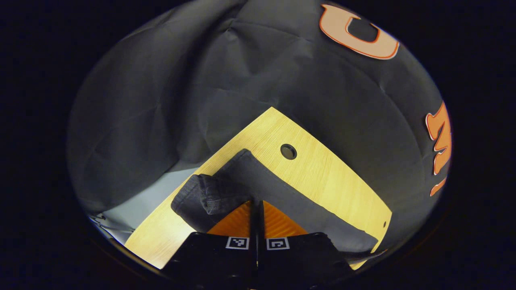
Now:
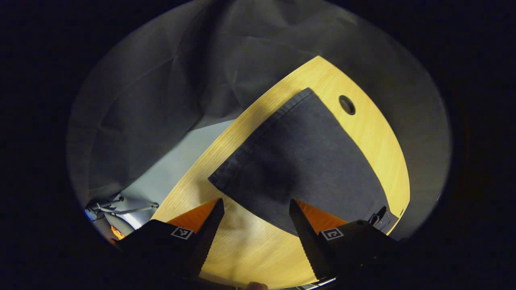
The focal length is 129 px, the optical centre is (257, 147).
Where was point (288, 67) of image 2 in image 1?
[249, 119]
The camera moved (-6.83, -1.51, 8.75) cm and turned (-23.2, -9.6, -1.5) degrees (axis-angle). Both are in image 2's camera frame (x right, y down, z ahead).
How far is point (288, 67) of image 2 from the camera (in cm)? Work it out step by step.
In image 1: (249, 119)
Lens distortion: too large to triangulate
Depth ≈ 44.4 cm
